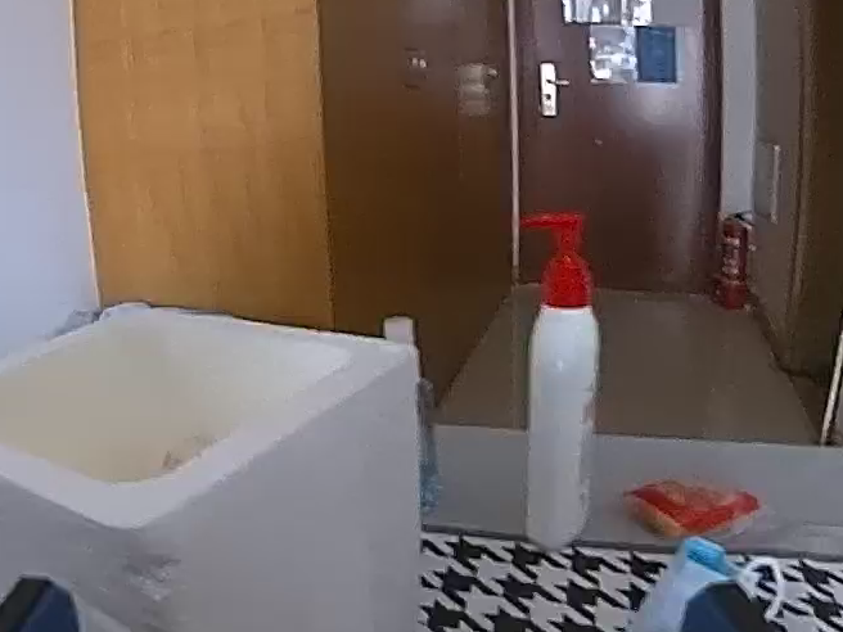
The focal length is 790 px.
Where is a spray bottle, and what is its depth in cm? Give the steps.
Location: (566, 330)
Edge pixels: (559, 213), (563, 546)
Apparent size = sqrt((563 - 559)**2 + (546 - 213)**2) = 333 px
Physical size ~ 19.9 cm
Depth = focal length * physical size / apparent size = 790 * 19.9 / 333 = 47.2 cm
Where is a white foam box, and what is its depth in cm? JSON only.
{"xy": [216, 481], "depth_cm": 23.1}
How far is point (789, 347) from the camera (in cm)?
266.7
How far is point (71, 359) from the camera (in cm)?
36.9
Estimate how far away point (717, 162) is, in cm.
351.5
